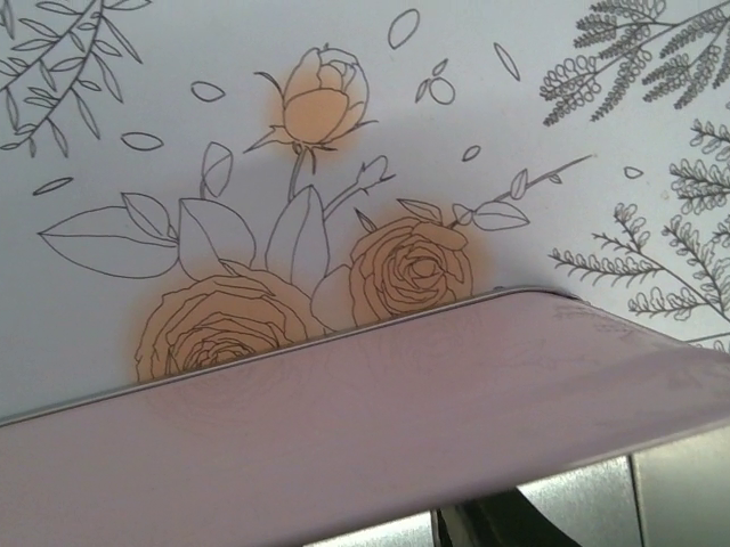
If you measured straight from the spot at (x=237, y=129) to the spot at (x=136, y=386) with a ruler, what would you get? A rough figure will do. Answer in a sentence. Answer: Taking depth into account, the spot at (x=237, y=129) and the spot at (x=136, y=386) are 6 cm apart.
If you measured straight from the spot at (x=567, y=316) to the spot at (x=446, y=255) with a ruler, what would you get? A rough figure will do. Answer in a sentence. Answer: Taking depth into account, the spot at (x=567, y=316) and the spot at (x=446, y=255) are 3 cm apart.
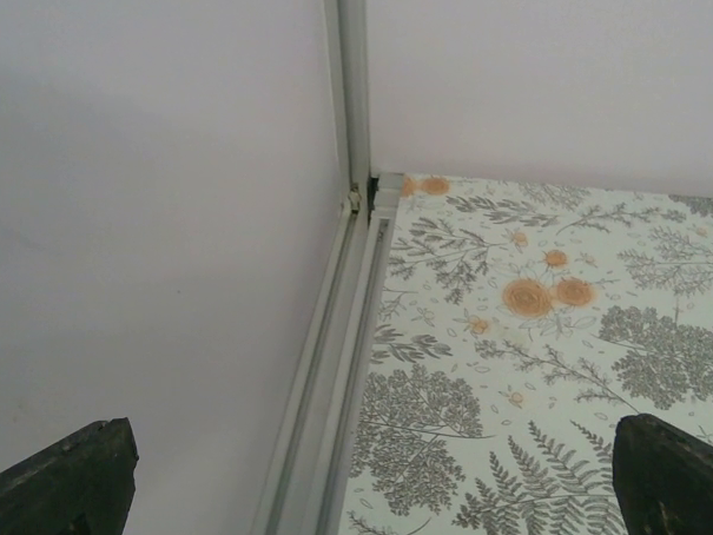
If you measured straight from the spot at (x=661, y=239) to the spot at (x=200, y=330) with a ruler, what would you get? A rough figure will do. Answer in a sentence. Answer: Taking depth into account, the spot at (x=661, y=239) and the spot at (x=200, y=330) are 42 cm apart.
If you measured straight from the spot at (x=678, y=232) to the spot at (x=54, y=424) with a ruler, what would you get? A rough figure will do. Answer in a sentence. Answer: Taking depth into account, the spot at (x=678, y=232) and the spot at (x=54, y=424) are 51 cm apart.
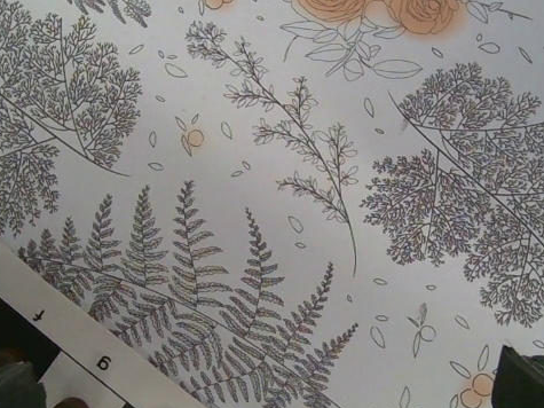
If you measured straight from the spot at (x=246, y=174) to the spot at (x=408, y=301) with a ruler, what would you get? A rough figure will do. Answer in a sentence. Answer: Taking depth into account, the spot at (x=246, y=174) and the spot at (x=408, y=301) are 9 cm apart.
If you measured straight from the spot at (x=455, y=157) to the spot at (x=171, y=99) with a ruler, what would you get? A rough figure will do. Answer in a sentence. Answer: Taking depth into account, the spot at (x=455, y=157) and the spot at (x=171, y=99) are 13 cm apart.
